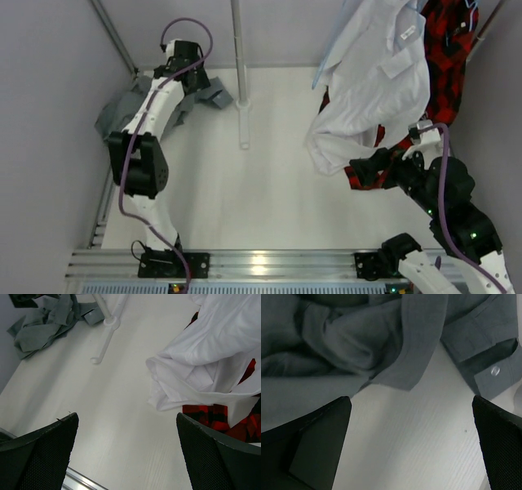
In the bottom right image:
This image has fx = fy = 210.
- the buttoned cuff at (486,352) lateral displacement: 9.3 cm right
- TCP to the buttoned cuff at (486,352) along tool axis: 10.4 cm
